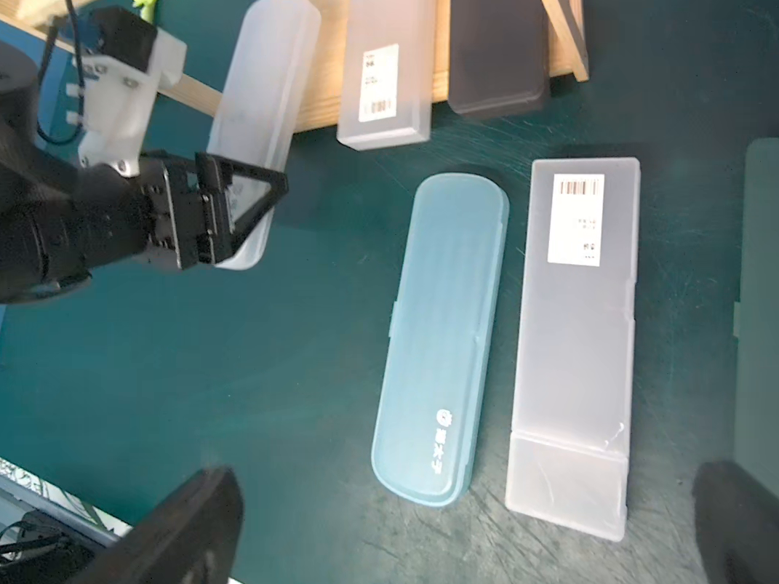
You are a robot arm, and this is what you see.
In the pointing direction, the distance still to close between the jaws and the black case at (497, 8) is 0.321 m.
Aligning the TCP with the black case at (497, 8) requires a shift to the right.
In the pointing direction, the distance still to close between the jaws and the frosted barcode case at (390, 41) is 0.344 m.
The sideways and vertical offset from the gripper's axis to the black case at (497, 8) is 0.027 m right and 0.060 m up.
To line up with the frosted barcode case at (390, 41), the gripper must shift left.
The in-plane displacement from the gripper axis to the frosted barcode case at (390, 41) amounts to 0.054 m left and 0.035 m up.
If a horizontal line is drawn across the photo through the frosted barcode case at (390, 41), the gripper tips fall below it.
